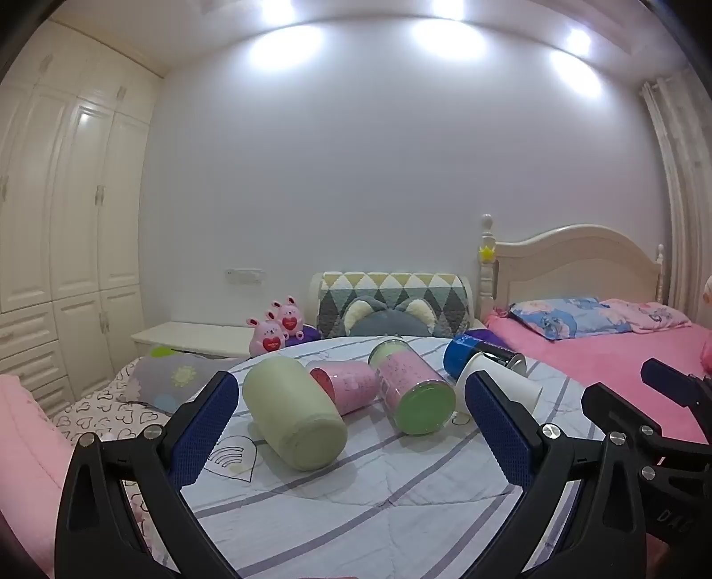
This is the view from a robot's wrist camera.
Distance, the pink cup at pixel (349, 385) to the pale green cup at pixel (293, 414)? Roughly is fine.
10 centimeters.
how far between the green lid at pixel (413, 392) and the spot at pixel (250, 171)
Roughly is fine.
148 centimeters.
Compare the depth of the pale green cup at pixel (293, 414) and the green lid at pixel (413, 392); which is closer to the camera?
The pale green cup.
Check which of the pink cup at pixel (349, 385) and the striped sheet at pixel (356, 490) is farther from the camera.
The pink cup.
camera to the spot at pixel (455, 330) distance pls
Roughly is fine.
110 centimeters.
